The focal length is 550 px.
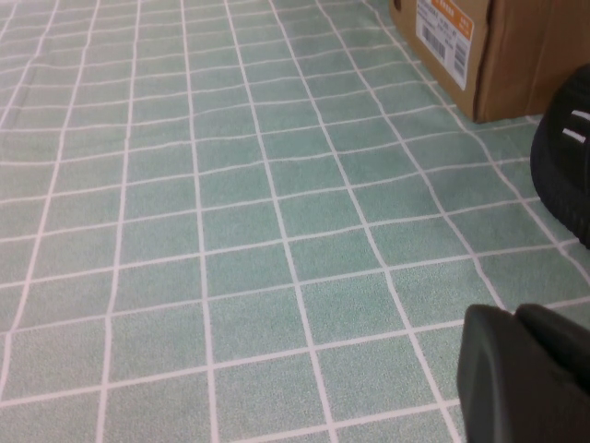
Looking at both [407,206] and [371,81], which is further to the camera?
[371,81]

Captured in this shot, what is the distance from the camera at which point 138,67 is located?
514 millimetres

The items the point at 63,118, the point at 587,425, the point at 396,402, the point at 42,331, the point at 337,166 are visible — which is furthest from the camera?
the point at 63,118

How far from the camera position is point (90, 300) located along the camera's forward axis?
0.985 feet

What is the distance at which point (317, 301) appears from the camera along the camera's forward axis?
288 mm

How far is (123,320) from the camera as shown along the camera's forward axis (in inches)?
11.34

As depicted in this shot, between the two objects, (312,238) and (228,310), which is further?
(312,238)

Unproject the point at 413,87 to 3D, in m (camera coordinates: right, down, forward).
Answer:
(0.098, -0.114, 0.449)

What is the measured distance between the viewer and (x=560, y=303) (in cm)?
27.5

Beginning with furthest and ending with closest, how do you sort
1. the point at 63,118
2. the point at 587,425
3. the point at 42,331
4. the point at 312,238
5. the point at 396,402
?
the point at 63,118
the point at 312,238
the point at 42,331
the point at 396,402
the point at 587,425

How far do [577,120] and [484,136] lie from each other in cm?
6.4

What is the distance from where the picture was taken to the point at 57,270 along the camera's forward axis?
12.58 inches

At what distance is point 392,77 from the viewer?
18.26 inches

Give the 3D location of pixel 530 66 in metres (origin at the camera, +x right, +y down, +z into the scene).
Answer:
(0.161, -0.109, 0.378)

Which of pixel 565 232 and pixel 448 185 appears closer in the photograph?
pixel 565 232

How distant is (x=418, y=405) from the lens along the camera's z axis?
24.0 cm

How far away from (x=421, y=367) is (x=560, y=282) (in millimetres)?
91

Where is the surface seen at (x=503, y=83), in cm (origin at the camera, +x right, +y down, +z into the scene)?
(14.5, -10.0, 38.4)

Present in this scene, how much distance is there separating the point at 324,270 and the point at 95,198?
0.17m

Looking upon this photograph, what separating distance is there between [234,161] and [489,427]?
33.7 centimetres

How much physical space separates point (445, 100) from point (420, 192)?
4.63 inches

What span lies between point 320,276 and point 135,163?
0.17 meters

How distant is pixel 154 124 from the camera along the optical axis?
1.429ft
